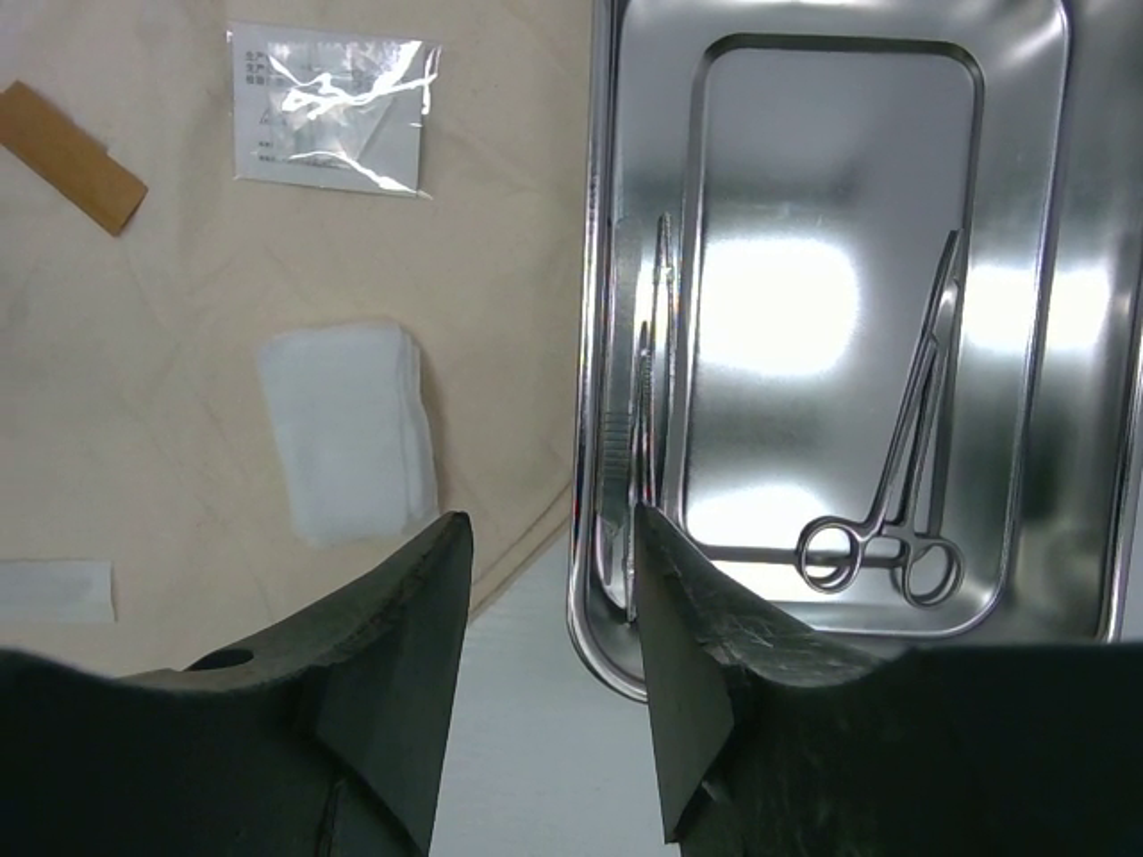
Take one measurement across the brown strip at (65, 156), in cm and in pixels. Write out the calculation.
Real span ≈ 2.3 cm
Edges: (45, 181), (86, 132)
Span in the image = √((86 - 45)² + (181 - 132)²) = 64 px
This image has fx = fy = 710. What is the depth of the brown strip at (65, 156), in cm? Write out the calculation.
Distance from the camera = focal length · real span / span in the image = 710 · 2.3 / 64 = 25.5 cm
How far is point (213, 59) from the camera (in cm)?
23.4
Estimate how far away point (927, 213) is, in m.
0.230
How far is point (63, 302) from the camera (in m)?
0.247
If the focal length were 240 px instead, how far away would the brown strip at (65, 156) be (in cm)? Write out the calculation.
Distance from the camera = focal length · real span / span in the image = 240 · 2.3 / 64 = 8.6 cm
